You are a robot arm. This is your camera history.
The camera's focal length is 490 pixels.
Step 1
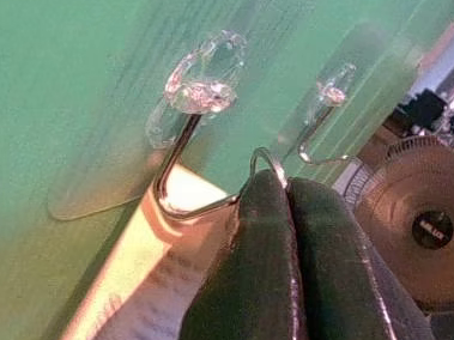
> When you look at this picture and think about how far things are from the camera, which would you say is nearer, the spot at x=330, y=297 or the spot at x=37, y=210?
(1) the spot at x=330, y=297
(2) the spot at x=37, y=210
1
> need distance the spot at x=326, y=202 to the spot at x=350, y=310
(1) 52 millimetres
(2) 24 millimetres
2
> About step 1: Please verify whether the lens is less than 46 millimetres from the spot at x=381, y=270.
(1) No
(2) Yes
1
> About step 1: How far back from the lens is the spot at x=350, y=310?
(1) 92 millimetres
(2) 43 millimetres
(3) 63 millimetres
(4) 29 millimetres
3
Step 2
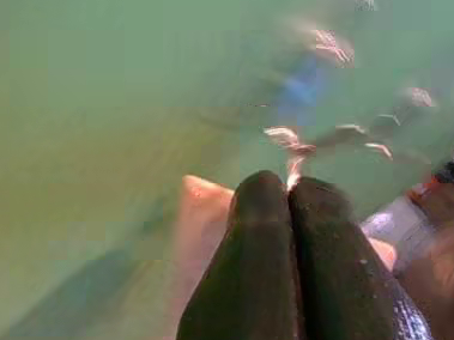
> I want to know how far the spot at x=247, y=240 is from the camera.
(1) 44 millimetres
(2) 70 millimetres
2
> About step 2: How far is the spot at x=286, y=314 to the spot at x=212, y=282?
12 millimetres.
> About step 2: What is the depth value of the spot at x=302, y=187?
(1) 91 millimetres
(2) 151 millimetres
1
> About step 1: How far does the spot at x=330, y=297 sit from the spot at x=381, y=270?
10 millimetres.
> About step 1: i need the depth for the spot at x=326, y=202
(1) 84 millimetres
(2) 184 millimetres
1
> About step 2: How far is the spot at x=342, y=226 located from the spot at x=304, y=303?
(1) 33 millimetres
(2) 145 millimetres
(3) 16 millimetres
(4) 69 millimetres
3
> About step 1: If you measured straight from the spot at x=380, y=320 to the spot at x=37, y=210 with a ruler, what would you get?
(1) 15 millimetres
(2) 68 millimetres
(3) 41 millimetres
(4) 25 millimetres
2
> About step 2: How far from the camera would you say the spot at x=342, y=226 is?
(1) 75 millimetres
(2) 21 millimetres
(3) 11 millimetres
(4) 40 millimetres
1
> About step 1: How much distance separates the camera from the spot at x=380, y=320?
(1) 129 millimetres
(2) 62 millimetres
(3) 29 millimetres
2
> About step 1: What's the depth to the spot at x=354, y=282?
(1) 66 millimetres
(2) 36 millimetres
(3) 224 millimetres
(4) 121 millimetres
1
